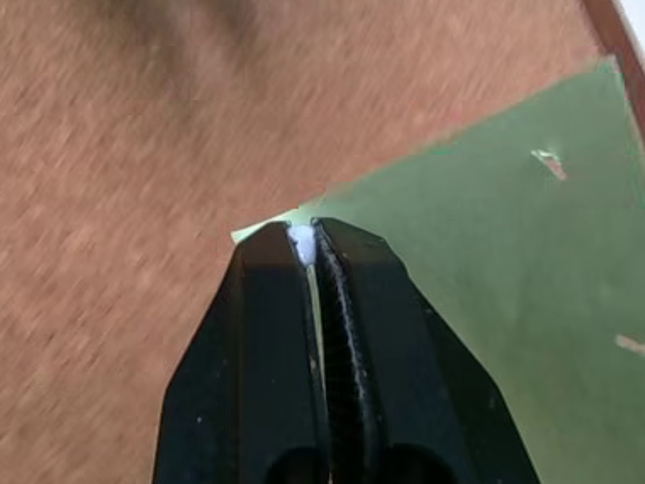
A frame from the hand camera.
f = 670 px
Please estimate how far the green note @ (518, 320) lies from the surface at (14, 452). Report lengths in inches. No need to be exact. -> about 4 in
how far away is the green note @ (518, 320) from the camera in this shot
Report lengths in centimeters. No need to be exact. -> about 11 cm
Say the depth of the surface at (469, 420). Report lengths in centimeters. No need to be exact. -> about 7 cm
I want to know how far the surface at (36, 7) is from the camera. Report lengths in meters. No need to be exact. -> about 0.16 m
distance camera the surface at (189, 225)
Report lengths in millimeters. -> about 164 mm
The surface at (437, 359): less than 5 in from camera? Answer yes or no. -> yes
